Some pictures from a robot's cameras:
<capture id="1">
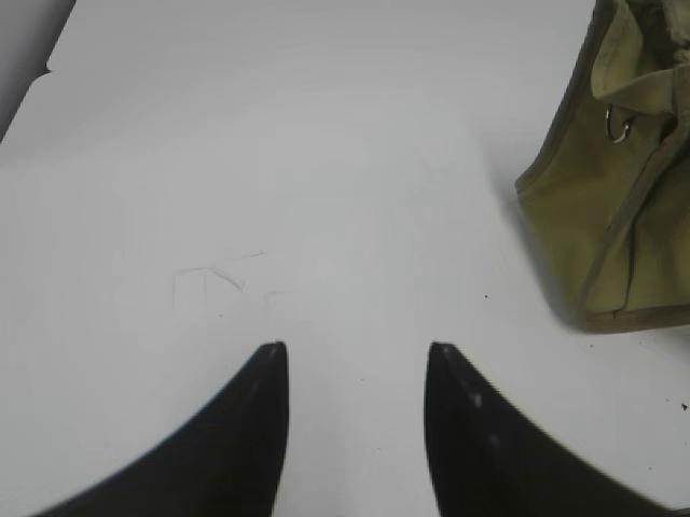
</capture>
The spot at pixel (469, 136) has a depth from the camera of 21.4in.
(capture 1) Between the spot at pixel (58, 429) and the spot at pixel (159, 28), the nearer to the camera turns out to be the spot at pixel (58, 429).
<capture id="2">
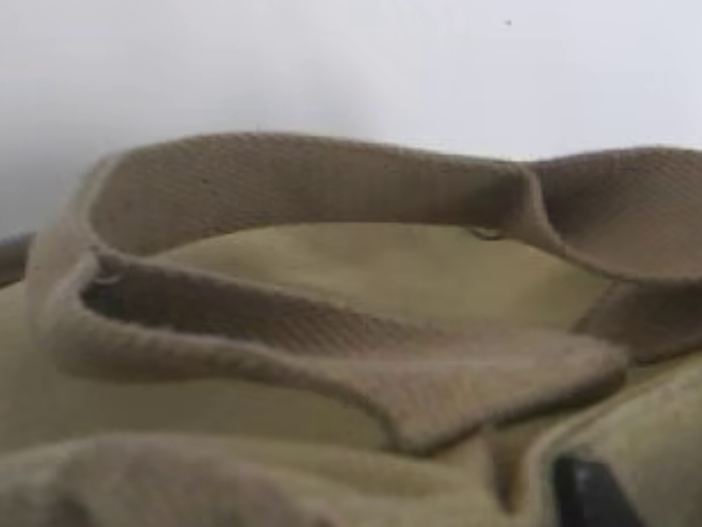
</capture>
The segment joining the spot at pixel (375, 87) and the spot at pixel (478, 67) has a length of 2.3in.
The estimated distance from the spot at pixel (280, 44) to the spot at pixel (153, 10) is 1.8in.
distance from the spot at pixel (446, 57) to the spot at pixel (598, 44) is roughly 4.2in
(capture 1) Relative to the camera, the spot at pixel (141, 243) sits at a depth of 17.8in.
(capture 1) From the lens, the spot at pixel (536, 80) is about 24.0in away.
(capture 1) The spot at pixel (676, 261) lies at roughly 13.9in from the camera.
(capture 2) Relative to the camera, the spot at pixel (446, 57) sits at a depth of 16.8in.
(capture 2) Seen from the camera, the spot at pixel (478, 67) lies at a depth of 17.3in.
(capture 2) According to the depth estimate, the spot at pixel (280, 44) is 14.6in from the camera.
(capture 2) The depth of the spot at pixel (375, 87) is 15.7in.
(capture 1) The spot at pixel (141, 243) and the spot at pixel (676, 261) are 15.9in apart.
